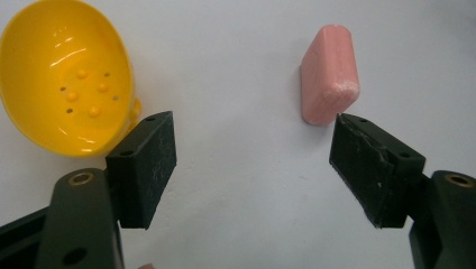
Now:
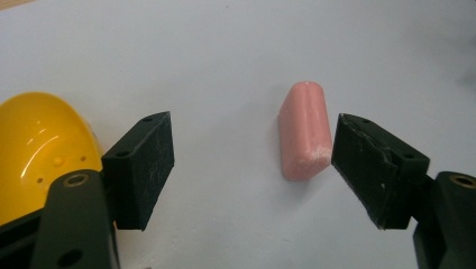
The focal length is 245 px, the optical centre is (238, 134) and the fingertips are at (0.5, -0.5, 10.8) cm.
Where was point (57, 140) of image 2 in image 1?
[83, 53]
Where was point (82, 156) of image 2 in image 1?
[106, 72]
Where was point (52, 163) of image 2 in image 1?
[76, 74]
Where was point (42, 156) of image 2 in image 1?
[65, 66]
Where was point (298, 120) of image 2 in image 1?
[325, 57]
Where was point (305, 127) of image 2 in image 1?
[333, 62]
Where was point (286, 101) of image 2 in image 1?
[312, 45]
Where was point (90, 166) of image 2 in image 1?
[115, 83]
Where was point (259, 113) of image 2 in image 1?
[281, 62]
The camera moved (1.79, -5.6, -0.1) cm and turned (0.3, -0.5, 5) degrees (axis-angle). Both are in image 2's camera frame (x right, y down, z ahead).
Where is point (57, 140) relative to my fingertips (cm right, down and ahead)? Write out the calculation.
Match in image 1: (83, 53)
Lens distortion: small
Without the rotation = (83, 53) rotated by (-0.3, 0.5, -5) degrees = (80, 68)
Shift in y = 68 - 140 = -72 px
Pixels from centre = 68 - 134 = -66 px
Depth = (focal length * move down - pixels from centre * move ahead) / shift = (245 * (-5.6) - (-66) * (-0.1)) / (-72) = (-1372 - 6.6) / (-72) = -1378.6 / (-72) = 19.1 cm
Right of the camera = (x - centre x) * depth / focal length = (57 - 238) * 19.1 / 245 = -14.1 cm
Down from the camera = (y - centre y) * depth / focal length = (140 - 134) * 19.1 / 245 = 0.5 cm
Offset = (right, down, depth) - fingertips = (-14.1, 0.5, 19.1) - (0.5, -0.5, 10.8) = (-14.6, 1.0, 8.3) cm
Would closing now pinch that exact spot? no
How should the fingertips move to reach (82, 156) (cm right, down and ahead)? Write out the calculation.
Match in image 1: (106, 72)
Lens distortion: small
Without the rotation = (106, 72) rotated by (-0.3, 0.5, -5) degrees = (104, 85)
Shift in y = 85 - 156 = -71 px
Pixels from centre = 85 - 134 = -49 px
Depth = (focal length * move down - pixels from centre * move ahead) / shift = (245 * (-5.6) - (-49) * (-0.1)) / (-71) = (-1372 - 4.9) / (-71) = -1376.9 / (-71) = 19.4 cm
Right of the camera = (x - centre x) * depth / focal length = (82 - 238) * 19.4 / 245 = -12.4 cm
Down from the camera = (y - centre y) * depth / focal length = (156 - 134) * 19.4 / 245 = 1.7 cm
Offset = (right, down, depth) - fingertips = (-12.4, 1.7, 19.4) - (0.5, -0.5, 10.8) = (-12.9, 2.2, 8.6) cm
Would closing now pinch that exact spot? no
